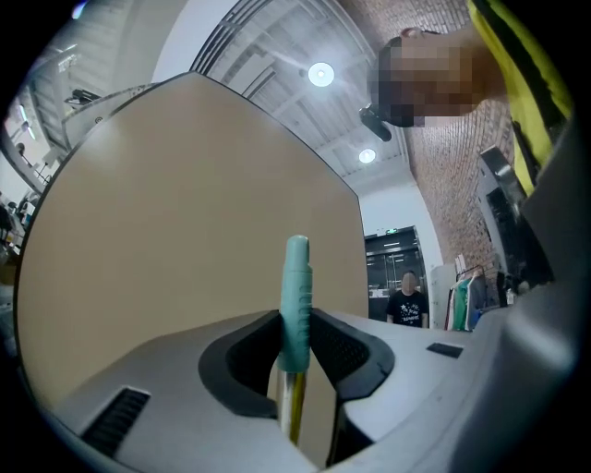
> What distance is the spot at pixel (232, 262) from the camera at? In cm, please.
The depth is 20.9 cm.
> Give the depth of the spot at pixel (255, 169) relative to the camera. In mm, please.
289 mm from the camera.
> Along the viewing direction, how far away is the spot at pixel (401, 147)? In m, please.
I'd say 3.595 m.
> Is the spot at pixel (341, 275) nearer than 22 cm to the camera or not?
No.
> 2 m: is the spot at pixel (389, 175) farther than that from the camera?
Yes.
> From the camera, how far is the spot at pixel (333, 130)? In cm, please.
394.9 cm.
